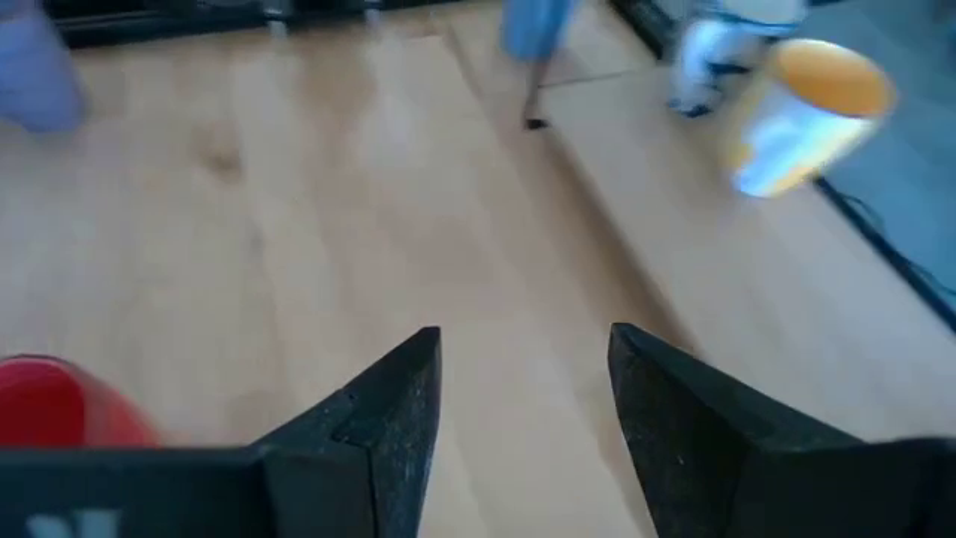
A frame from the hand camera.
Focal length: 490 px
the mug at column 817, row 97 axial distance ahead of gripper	0.294 m
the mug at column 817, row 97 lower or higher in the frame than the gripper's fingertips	higher
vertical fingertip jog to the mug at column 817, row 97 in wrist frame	up: 0.049 m
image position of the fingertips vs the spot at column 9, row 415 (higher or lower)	higher
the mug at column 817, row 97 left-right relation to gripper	right
